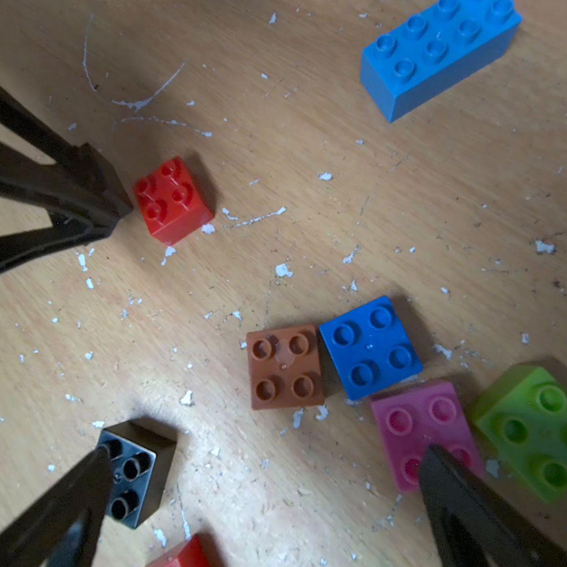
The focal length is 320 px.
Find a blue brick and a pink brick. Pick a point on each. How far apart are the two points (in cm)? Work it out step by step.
Blue brick: pixel (365, 336), depth ~ 13.5 cm
Pink brick: pixel (420, 417), depth ~ 12.5 cm
Gap in the image plane ~ 3.3 cm
Depth gap = 13.5 - 12.5 = 1.0 cm
Straight-line distance = sqrt(gap in the image plane**2 + depth gap**2) = sqrt(3.3**2 + 1.0**2) = 3.4 cm
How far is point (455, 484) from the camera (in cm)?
8.1
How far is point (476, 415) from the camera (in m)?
0.13
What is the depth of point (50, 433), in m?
0.18
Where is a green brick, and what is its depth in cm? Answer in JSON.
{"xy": [542, 429], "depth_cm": 11.6}
